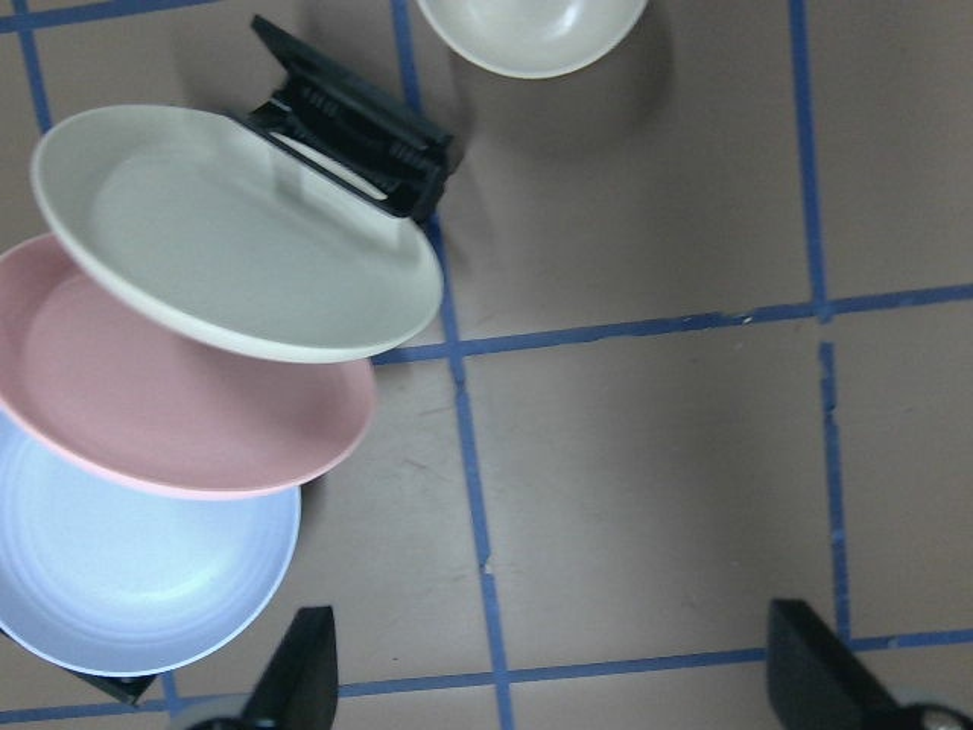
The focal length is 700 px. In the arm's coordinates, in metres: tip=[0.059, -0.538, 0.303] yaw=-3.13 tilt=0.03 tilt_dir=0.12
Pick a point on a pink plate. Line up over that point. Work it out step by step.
Pink plate: at (160, 411)
Where the gripper would land: (526, 398)
Gap right in the picture: about -0.186 m
Gap up in the picture: about 0.017 m
Picture right, in the arm's axes = (cos(yaw), sin(yaw)) = (cos(-3.13), sin(-3.13)) = (-1.000, -0.012)
Picture up, in the arm's axes = (-sin(yaw), cos(yaw)) = (0.012, -1.000)
Move = gap right * picture right + gap up * picture up = -0.186 * (-1.000, -0.012) + 0.017 * (0.012, -1.000) = (0.186, -0.015) m
Target = tip + move = (0.059, -0.538) + (0.186, -0.015) = (0.245, -0.553) m
Distance to move = sqrt(0.186^2 + (-0.015)^2) = 0.187 m
Lined up before the move (within 0.02 m)? 0.187 >= 0.02, so no
